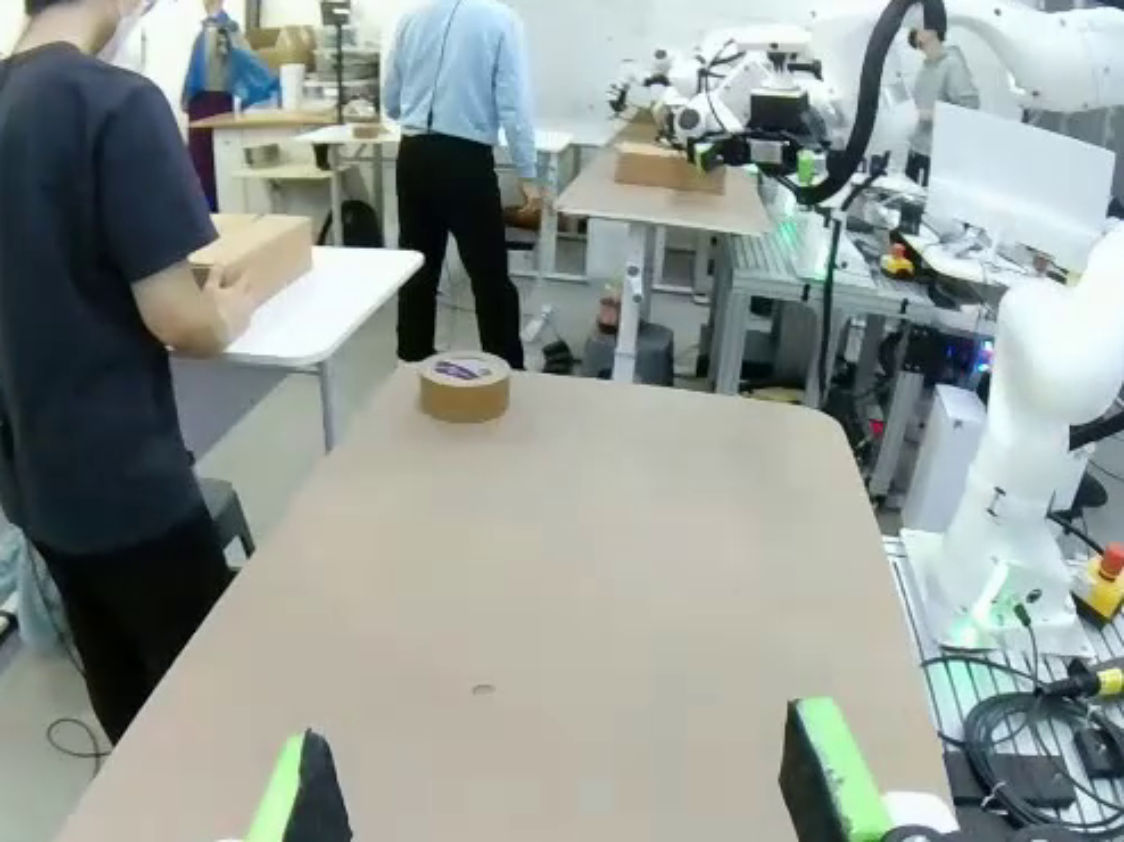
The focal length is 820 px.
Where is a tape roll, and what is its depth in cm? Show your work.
Location: (465, 383)
Edge pixels: (419, 386), (508, 386)
Size in pixels = 508 - 419 = 89 px
True size ≈ 10.5 cm
Distance = focal length × true size / size in pixels = 820 × 10.5 / 89 = 96.7 cm
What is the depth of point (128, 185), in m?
0.76
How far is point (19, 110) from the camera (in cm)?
70.0
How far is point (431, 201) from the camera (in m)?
2.53
